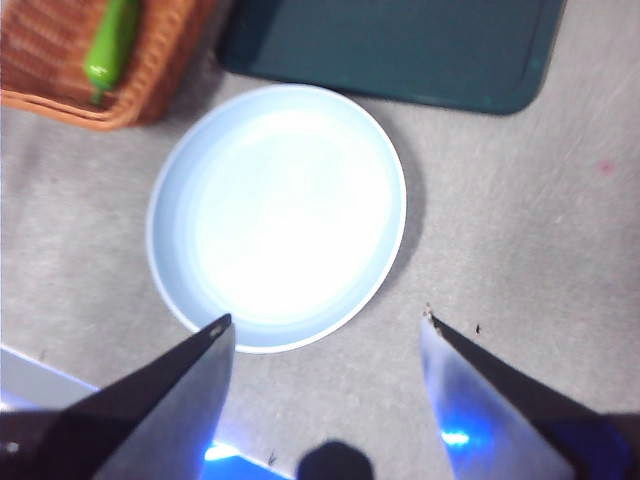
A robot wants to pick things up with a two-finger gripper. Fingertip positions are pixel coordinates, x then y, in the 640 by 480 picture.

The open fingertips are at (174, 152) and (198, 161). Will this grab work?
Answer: Yes

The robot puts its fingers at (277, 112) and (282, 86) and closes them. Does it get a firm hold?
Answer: Yes

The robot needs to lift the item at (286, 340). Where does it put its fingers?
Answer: [[333, 131], [358, 98]]

